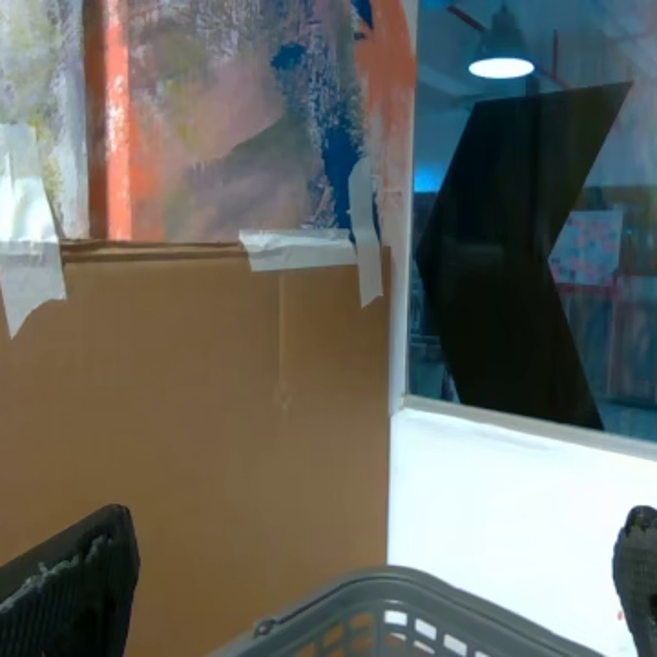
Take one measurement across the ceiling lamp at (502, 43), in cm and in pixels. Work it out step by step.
Physical size ≈ 6.1 cm
Edge pixels: (477, 53), (521, 36)
Size in the image = sqrt((521 - 477)^2 + (53 - 36)^2) = 47 px
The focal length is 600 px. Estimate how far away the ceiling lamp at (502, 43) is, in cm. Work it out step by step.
Distance = focal length * physical size / size in the image = 600 * 6.1 / 47 = 77.9 cm
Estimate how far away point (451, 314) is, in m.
0.870
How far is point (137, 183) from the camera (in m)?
0.546
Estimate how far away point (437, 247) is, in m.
0.875
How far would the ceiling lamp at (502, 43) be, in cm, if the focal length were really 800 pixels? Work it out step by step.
Distance = focal length * physical size / size in the image = 800 * 6.1 / 47 = 103.8 cm
